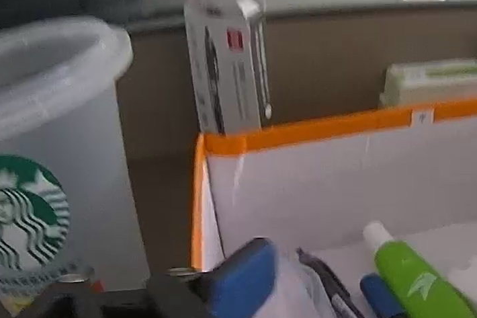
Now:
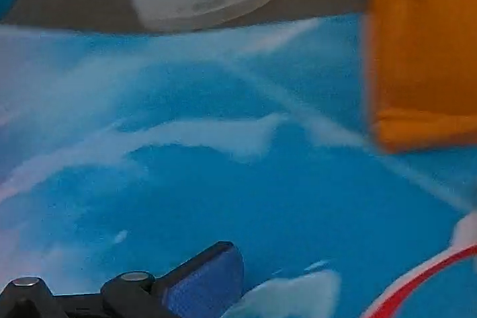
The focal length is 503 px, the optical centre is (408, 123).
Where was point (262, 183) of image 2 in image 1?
out of view
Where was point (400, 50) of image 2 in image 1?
out of view
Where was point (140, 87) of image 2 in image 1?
out of view
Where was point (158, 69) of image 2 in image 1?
out of view
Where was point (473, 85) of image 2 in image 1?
out of view
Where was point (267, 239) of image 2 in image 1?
out of view
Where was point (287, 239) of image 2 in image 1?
out of view
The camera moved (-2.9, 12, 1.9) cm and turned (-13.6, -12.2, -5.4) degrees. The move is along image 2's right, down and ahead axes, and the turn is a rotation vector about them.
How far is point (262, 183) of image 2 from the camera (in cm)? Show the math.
Same point in image 1: out of view, so can't triangulate
Estimated depth ≈ 18.3 cm
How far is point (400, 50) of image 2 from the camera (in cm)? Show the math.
Same point in image 1: out of view, so can't triangulate
Estimated depth ≈ 16.3 cm
